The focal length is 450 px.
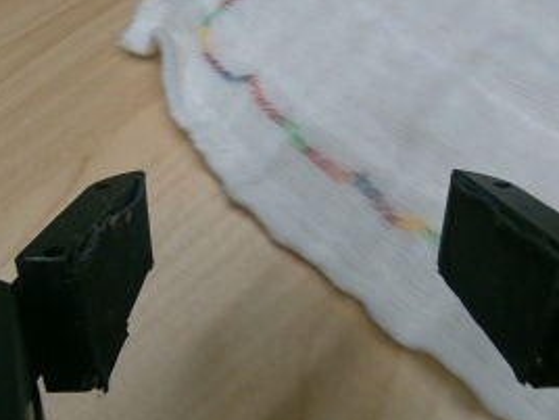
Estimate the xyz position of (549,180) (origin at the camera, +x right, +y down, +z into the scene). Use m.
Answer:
(0.088, -0.010, 0.150)

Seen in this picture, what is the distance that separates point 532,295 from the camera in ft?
0.239

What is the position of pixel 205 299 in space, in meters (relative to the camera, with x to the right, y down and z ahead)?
(-0.022, 0.026, 0.130)

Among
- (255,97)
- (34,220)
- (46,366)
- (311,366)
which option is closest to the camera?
(46,366)

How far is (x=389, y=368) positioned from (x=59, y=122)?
13.7 cm

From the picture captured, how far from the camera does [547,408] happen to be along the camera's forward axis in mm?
117

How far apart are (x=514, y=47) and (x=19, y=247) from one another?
0.630 feet

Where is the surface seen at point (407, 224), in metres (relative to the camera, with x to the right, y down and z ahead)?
(0.040, 0.005, 0.142)

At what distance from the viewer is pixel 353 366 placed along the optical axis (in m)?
0.122

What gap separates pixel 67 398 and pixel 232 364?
0.044 metres

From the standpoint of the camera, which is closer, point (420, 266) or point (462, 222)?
point (462, 222)

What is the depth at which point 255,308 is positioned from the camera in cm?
12.9

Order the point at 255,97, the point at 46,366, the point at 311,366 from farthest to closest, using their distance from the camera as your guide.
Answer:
the point at 255,97 → the point at 311,366 → the point at 46,366

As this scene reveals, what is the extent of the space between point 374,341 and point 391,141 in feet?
0.226

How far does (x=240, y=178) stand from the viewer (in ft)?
0.491

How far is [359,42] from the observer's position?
179 mm

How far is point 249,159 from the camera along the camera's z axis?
15.3 centimetres

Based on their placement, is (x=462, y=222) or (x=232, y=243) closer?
(x=462, y=222)

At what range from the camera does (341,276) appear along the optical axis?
13.4 centimetres

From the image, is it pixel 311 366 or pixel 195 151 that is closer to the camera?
pixel 311 366

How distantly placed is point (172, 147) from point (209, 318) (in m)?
0.062

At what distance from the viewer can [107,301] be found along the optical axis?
0.248 feet

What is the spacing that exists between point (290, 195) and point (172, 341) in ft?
0.189
